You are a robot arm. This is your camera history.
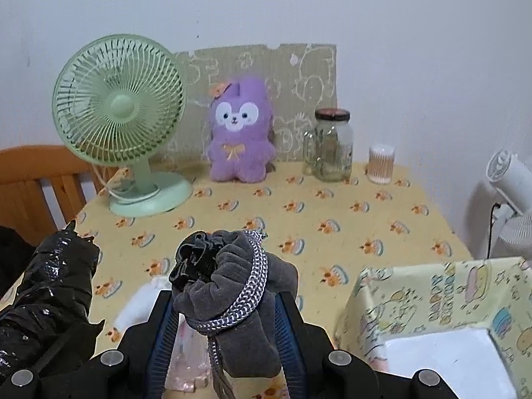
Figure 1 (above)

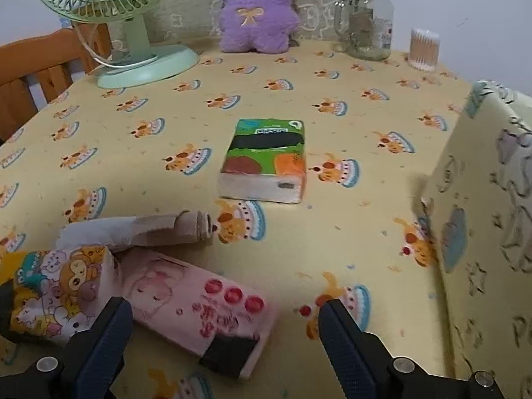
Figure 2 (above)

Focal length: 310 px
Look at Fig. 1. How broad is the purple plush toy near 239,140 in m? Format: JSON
{"value_m": 0.125}
